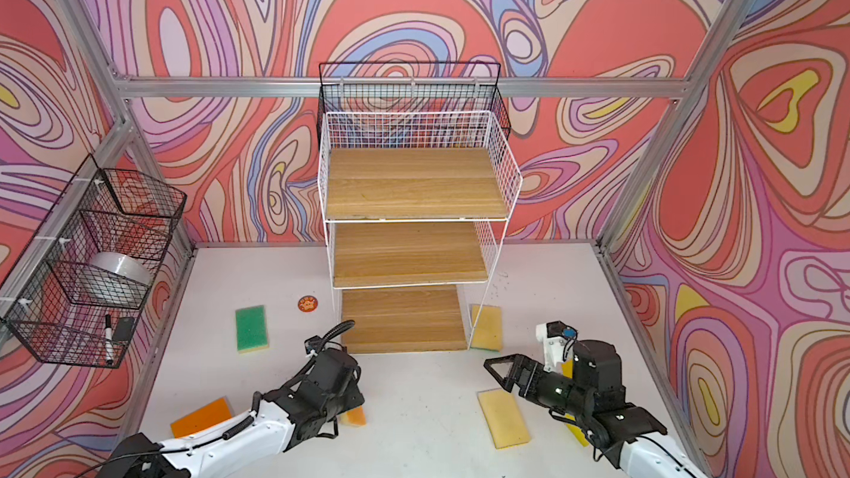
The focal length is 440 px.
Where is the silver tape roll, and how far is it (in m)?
(117, 270), 0.740 m
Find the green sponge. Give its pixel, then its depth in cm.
(251, 321), 104.8 cm
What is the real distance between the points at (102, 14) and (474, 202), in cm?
77.9
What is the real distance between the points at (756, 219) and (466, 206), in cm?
53.1
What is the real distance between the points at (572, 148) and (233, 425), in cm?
98.4
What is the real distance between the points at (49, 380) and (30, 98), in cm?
46.7
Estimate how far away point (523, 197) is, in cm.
118.5
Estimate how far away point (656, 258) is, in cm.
106.8
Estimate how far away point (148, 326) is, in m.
1.07
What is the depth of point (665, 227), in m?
1.05
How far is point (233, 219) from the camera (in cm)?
120.9
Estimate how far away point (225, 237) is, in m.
1.25
